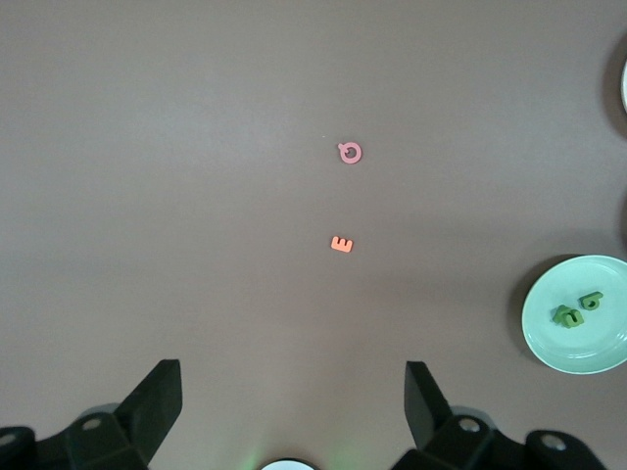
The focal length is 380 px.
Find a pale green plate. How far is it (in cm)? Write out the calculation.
Position in the image: (589, 348)
Edge pixels: (574, 258), (574, 373)
Size in the image = 373 - 258 = 115 px
Real size ≈ 19.1 cm
Distance = focal length × real size / size in the image = 380 × 19.1 / 115 = 63.1 cm
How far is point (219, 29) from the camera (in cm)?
58.2
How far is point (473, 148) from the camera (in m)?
0.587
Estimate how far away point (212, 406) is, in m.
0.698
